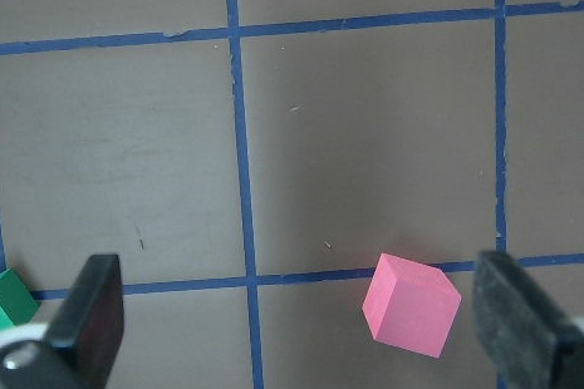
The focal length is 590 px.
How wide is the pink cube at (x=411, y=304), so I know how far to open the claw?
Around 0.077 m
